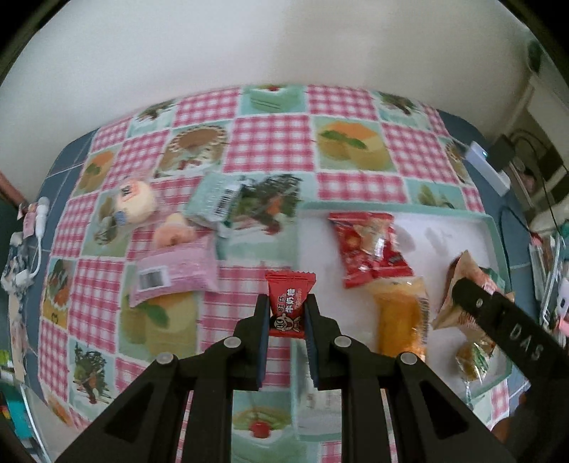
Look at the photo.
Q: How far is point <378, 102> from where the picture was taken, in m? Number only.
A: 0.319
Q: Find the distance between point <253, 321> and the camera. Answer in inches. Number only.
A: 3.7
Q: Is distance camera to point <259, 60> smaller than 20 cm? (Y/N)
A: N
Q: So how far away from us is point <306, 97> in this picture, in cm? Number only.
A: 32.0
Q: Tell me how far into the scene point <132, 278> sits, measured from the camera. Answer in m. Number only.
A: 0.223
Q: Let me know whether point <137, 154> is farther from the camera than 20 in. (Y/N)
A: N
